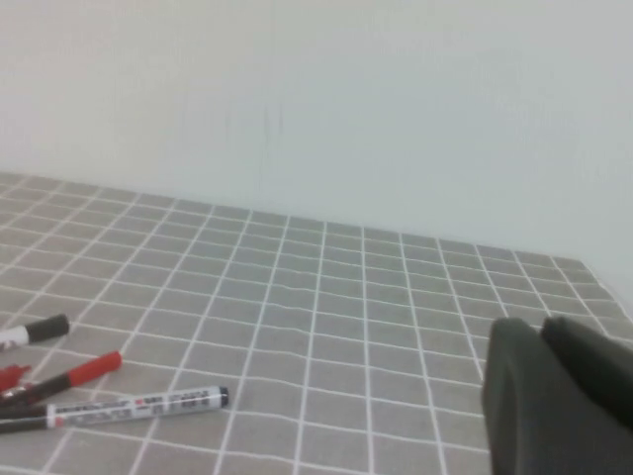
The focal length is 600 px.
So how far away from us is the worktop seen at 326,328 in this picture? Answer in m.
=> approx. 0.530 m
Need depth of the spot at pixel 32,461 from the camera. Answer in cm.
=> approx. 35.3 cm
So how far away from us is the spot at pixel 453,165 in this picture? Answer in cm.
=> approx. 72.3 cm
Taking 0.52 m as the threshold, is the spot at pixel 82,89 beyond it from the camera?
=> yes
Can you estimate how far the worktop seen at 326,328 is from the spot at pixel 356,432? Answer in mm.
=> approx. 133 mm
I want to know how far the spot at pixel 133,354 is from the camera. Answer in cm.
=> approx. 46.1 cm
